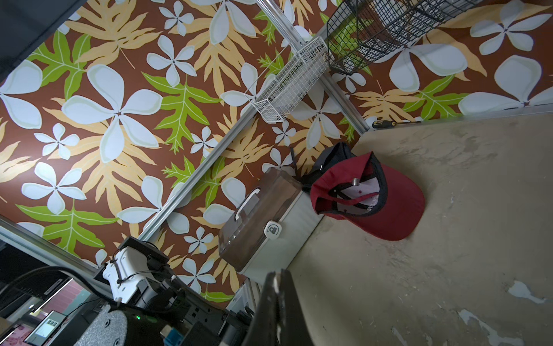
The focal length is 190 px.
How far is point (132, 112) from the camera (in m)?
0.621
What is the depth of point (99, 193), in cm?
61.8
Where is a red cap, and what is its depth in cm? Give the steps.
Pixel: (383, 204)
Opposite edges: (357, 225), (381, 165)
Span in pixels = √((381 - 357)² + (225 - 165)²) = 65 px
True span ≈ 16.1 cm
Depth = focal length · true span / span in pixels = 190 · 16.1 / 65 = 47.1 cm
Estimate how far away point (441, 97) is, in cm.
53.7
